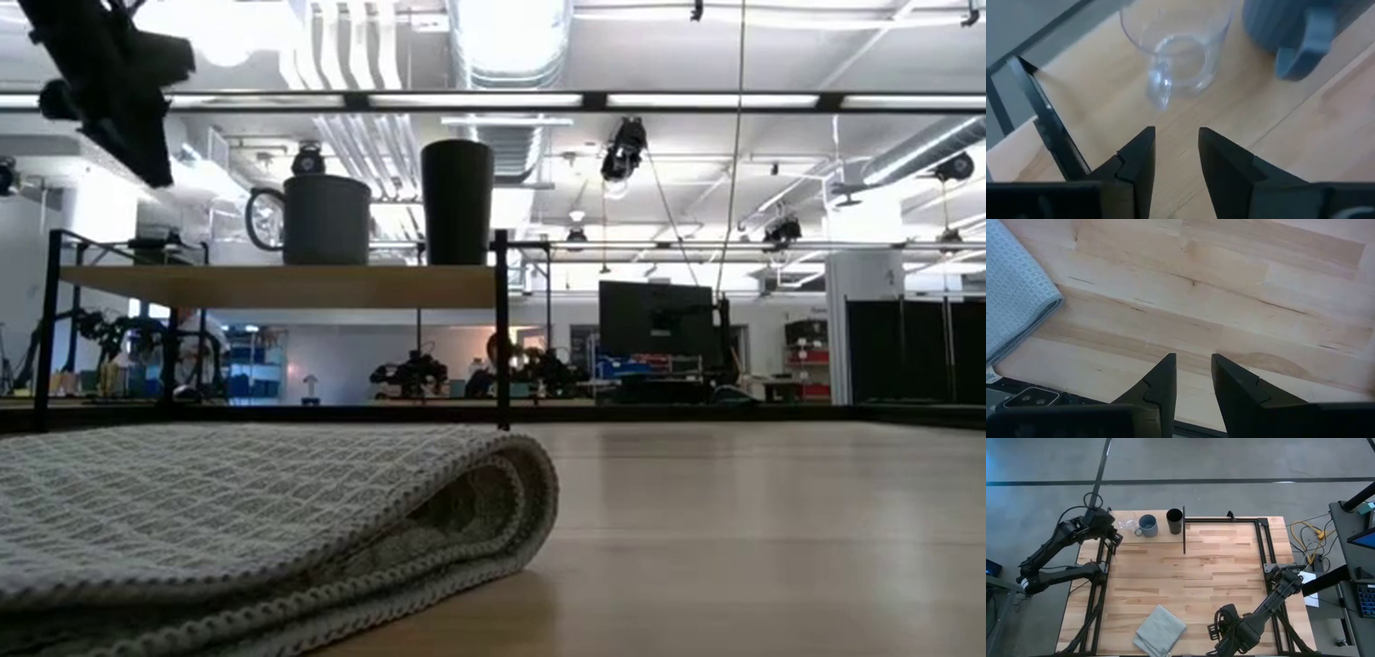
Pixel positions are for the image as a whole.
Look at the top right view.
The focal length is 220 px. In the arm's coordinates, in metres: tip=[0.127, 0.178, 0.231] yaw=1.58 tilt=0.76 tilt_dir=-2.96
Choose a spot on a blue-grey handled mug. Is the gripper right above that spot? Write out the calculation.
Blue-grey handled mug: at (1300, 12)
Going straight down, the gripper lands at: (1187, 159)
Offset right in the picture: about 0.080 m
Offset up in the picture: about 0.079 m
Picture right, in the arm's axes = (cos(yaw), sin(yaw)) = (cos(1.58), sin(1.58)) = (-0.009, 1.000)
Picture up, in the arm's axes = (-sin(yaw), cos(yaw)) = (-1.000, -0.009)
Move = offset right * picture right + offset up * picture up = 0.080 * (-0.009, 1.000) + 0.079 * (-1.000, -0.009) = (-0.080, 0.079) m
Goal = tip + move = (0.127, 0.178) + (-0.080, 0.079) = (0.047, 0.257) m
Length of the move = sqrt((-0.080)^2 + 0.079^2) = 0.112 m
Lined up (within 0.02 m)? 0.112 >= 0.02, so no
